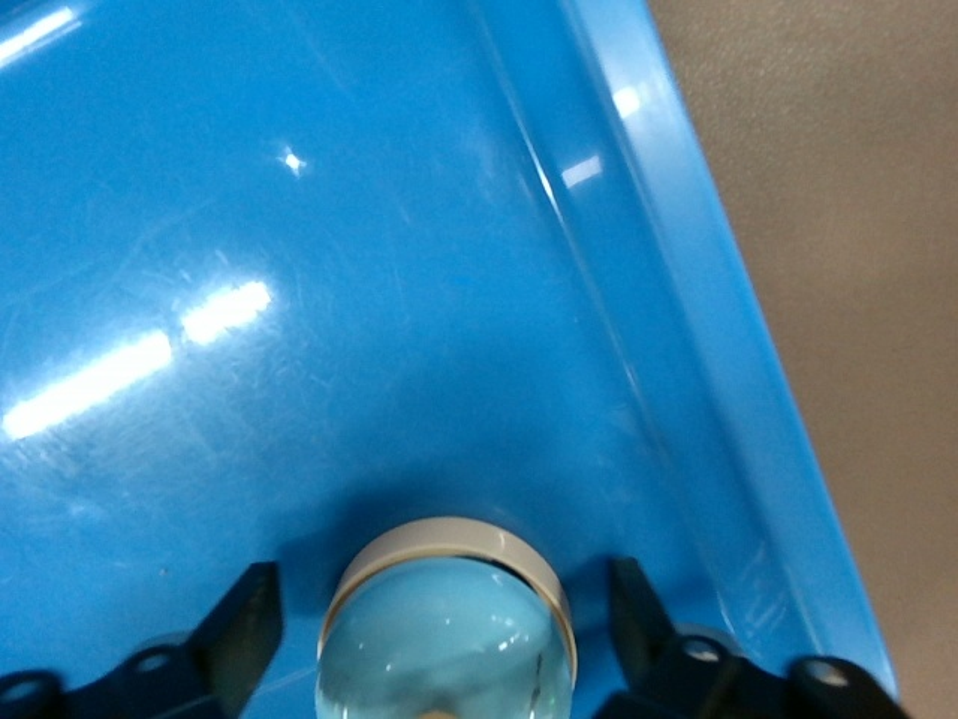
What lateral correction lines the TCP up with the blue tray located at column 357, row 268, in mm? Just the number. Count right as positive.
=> -19
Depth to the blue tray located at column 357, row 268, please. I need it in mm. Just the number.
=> 138
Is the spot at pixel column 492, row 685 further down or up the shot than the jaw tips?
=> down
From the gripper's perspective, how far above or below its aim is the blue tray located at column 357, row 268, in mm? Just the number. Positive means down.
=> -84
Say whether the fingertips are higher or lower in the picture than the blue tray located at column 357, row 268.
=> lower
